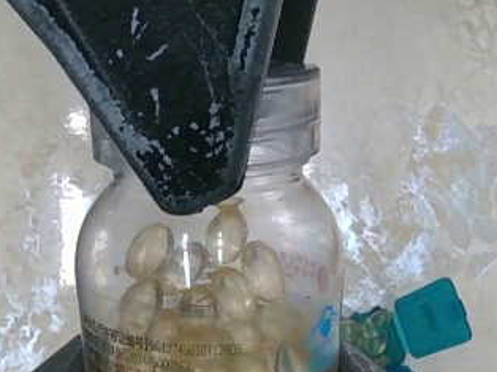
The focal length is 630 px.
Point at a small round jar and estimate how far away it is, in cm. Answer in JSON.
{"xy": [211, 307], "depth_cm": 9.9}
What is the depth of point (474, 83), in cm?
34.3
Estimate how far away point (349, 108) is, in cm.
33.9
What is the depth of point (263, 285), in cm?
10.0
